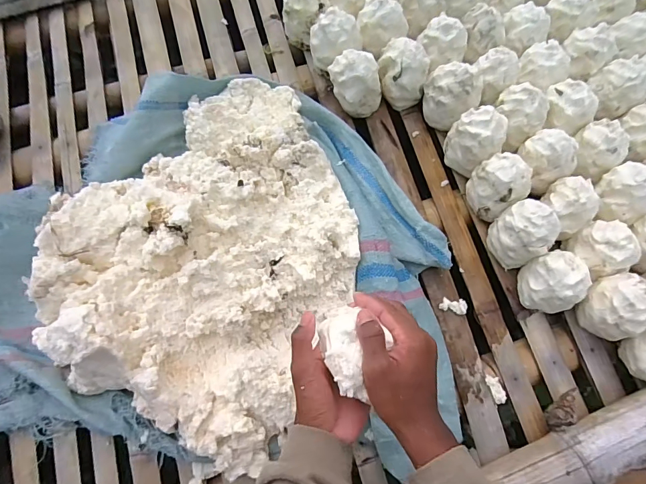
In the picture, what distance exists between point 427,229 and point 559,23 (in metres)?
0.47

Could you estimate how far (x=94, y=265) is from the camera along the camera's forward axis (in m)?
0.55

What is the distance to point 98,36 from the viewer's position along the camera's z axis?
30.93 inches

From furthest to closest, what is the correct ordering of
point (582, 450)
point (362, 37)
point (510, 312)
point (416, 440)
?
point (362, 37)
point (510, 312)
point (582, 450)
point (416, 440)

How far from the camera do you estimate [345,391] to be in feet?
1.18

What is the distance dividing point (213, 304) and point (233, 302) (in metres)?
0.03

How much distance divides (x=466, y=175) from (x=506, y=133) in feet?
0.30

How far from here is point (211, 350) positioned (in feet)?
1.91

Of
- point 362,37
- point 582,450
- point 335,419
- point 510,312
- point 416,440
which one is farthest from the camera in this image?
point 362,37

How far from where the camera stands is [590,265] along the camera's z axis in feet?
1.89

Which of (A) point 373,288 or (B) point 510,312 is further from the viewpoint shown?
(B) point 510,312

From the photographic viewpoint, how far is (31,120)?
0.72 m

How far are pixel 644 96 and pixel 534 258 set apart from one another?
33.6 cm

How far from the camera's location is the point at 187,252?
58.8cm

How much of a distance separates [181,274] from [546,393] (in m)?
0.57

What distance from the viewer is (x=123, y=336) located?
1.645ft

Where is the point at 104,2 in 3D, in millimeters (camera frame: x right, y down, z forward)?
(-439, -483, 802)

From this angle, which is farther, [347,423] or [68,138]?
[68,138]

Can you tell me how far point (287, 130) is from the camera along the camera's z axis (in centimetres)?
64.2

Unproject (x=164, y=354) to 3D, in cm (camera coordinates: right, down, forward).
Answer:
(-21.3, 15.1, 54.0)

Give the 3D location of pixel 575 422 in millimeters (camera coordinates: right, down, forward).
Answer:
(345, 247, 527)

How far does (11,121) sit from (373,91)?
647mm

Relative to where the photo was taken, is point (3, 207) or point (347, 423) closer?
point (347, 423)
